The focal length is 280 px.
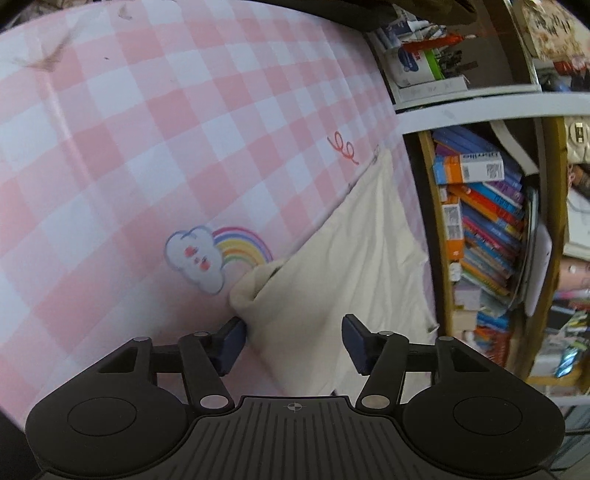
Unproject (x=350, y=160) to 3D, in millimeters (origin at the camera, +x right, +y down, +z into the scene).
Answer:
(58, -102, 282)

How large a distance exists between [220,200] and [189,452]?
136 mm

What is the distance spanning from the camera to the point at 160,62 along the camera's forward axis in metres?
0.116

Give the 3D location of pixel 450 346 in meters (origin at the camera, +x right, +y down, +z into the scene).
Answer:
(0.056, 0.033, 0.084)

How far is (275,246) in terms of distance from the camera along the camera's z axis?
18.9 cm

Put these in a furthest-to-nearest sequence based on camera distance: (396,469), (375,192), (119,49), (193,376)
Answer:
(375,192) → (119,49) → (193,376) → (396,469)

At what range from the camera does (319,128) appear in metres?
0.238

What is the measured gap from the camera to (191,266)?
0.140 meters

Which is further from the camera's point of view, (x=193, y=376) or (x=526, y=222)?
(x=526, y=222)

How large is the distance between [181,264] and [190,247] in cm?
1.1

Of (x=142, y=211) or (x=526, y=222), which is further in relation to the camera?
(x=526, y=222)

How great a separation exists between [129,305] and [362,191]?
0.773ft

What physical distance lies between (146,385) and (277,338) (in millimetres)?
114

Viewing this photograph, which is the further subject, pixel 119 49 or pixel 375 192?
pixel 375 192

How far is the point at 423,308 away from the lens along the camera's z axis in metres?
0.459

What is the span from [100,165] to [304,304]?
0.481 feet

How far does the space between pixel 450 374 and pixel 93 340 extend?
0.460 feet

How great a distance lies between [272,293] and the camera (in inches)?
6.50

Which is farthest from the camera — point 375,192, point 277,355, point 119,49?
point 375,192

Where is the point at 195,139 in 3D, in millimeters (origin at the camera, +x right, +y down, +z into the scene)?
(-58, -66, 140)

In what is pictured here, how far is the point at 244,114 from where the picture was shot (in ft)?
0.551

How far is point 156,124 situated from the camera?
12.0 centimetres

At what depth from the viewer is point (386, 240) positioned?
12.70 inches
